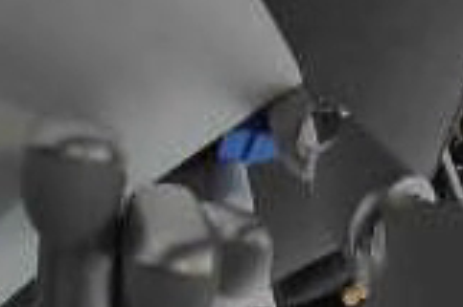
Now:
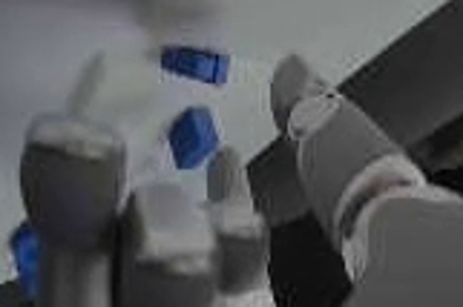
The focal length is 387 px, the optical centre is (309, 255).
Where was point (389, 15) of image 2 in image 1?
out of view
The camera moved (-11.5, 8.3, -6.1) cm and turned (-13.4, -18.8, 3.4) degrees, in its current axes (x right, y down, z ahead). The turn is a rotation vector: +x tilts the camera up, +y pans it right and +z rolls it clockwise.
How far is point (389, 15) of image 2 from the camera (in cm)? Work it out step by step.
Same point in image 1: out of view, so can't triangulate
Depth ≈ 18.8 cm
